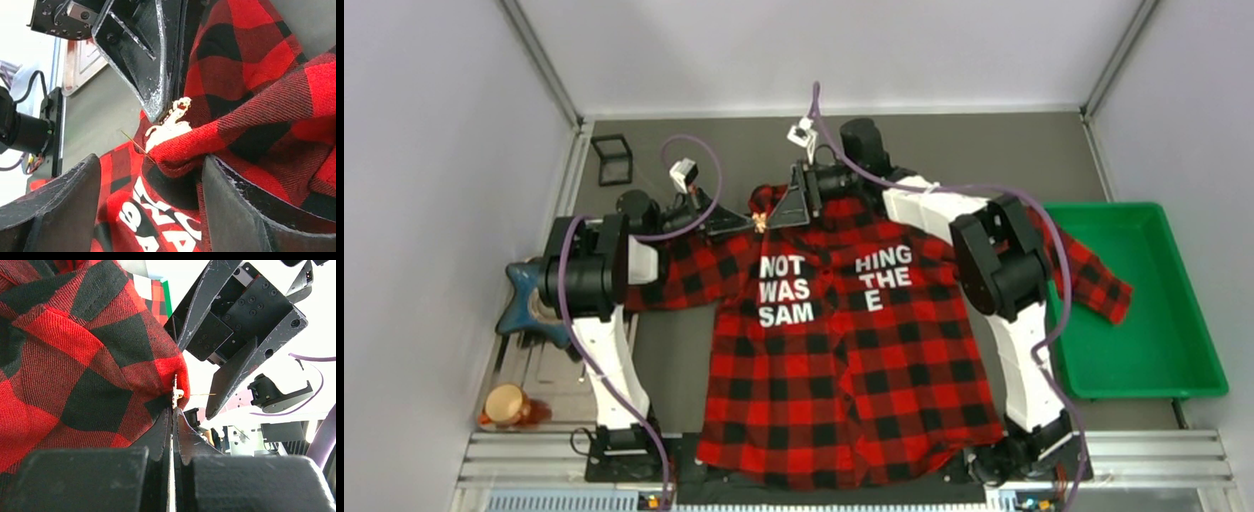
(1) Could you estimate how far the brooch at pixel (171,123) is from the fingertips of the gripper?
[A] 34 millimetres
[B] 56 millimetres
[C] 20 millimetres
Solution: C
